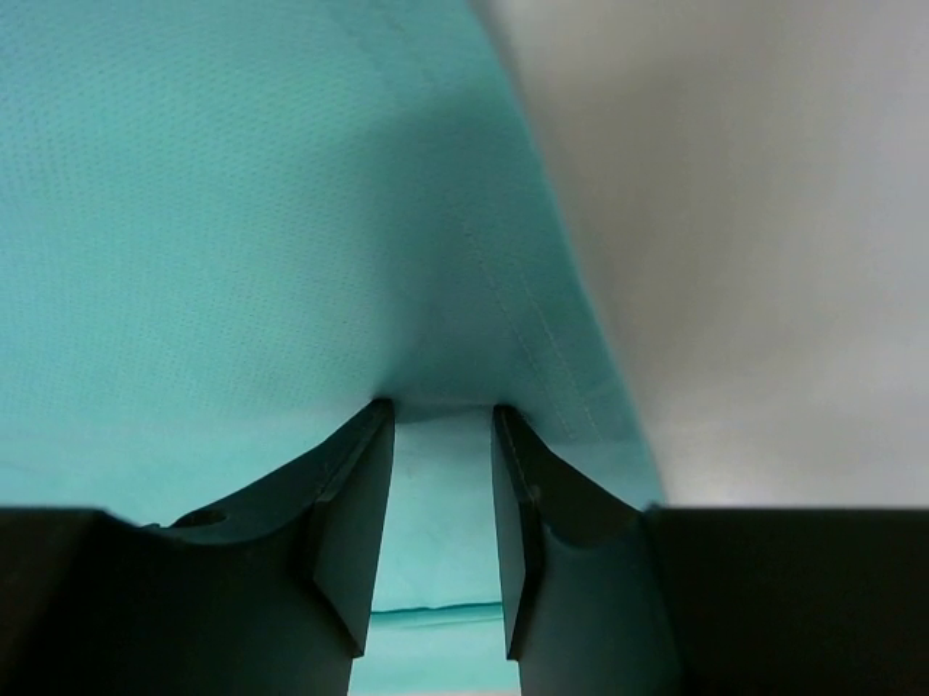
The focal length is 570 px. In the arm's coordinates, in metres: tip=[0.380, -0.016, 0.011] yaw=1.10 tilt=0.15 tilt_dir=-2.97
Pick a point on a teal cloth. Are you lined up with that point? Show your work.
Teal cloth: pixel (279, 216)
Where the gripper would land: (440, 419)
Gap right in the picture ≈ -0.030 m
Gap up in the picture ≈ 0.059 m
Picture right, in the arm's axes = (cos(yaw), sin(yaw)) = (cos(1.10), sin(1.10)) = (0.454, 0.891)
Picture up, in the arm's axes = (-sin(yaw), cos(yaw)) = (-0.891, 0.454)
Move = gap right × picture right + gap up × picture up = -0.030 × (0.454, 0.891) + 0.059 × (-0.891, 0.454) = (-0.066, 0.000) m
Target = tip + move = (0.380, -0.016) + (-0.066, 0.000) = (0.314, -0.016) m
Distance to move = √((-0.066)² + 0.000²) = 0.066 m
Lined up (within 0.02 m)? 0.066 ≥ 0.02, so no
